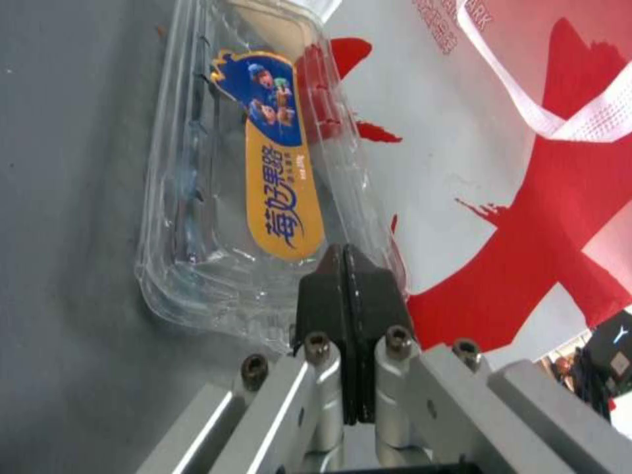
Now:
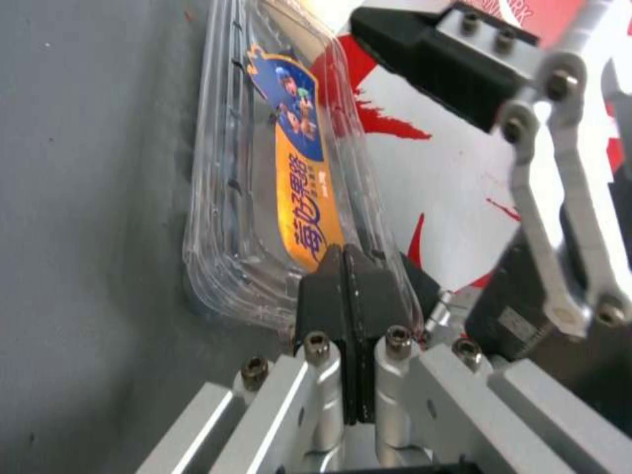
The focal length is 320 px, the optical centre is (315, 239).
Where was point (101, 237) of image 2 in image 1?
[63, 255]
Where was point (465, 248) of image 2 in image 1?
[436, 247]
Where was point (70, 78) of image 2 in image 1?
[33, 102]
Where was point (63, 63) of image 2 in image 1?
[26, 89]
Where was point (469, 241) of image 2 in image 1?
[440, 241]
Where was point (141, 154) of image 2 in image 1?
[106, 172]
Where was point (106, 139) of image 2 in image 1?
[70, 160]
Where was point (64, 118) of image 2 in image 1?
[26, 143]
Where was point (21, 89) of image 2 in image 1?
out of view
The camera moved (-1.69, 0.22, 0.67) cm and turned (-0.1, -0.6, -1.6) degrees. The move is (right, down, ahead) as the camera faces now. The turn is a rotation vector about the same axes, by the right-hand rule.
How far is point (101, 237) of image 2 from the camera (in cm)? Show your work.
In image 1: (63, 255)
Lens distortion: small
Without the rotation = (63, 255) rotated by (0.1, 0.6, 1.6) degrees = (68, 247)
Parallax in x = 68 - 101 = -33 px
Pixels from centre = 68 - 315 = -247 px
Depth = (focal length * move right - pixels from centre * move ahead) / parallax = (320 * (-1.69) - (-247) * 0.67) / (-33) = (-540.8 - (-165.49)) / (-33) = -375.31 / (-33) = 11.4 cm
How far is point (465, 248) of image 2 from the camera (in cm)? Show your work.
In image 1: (436, 247)
Lens distortion: small
Without the rotation = (436, 247) rotated by (0.1, 0.6, 1.6) degrees = (440, 250)
Parallax in x = 440 - 465 = -25 px
Pixels from centre = 440 - 315 = 125 px
Depth = (focal length * move right - pixels from centre * move ahead) / parallax = (320 * (-1.69) - 125 * 0.67) / (-25) = (-540.8 - 83.75) / (-25) = -624.55 / (-25) = 25.0 cm
